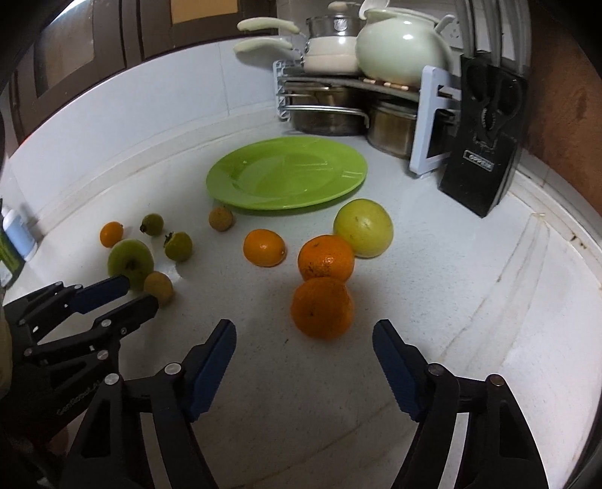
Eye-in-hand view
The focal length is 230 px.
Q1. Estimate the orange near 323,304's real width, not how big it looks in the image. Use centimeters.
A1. The orange near 323,304: about 3.9 centimeters.

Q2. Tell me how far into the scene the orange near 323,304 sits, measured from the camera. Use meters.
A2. Approximately 0.133 meters.

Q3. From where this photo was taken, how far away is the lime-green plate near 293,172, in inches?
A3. Depth: 12.2 inches.

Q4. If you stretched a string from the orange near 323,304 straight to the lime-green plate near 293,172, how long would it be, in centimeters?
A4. They're about 23.1 centimeters apart.

